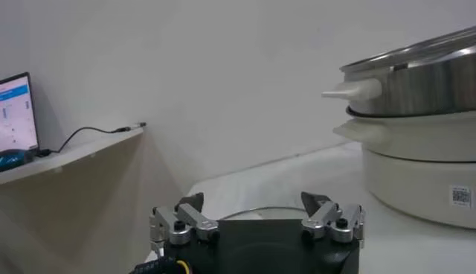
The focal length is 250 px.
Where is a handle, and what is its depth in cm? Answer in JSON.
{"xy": [359, 91], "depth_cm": 31.0}
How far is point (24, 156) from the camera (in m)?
0.533
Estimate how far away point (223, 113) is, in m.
0.717
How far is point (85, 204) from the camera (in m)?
0.836
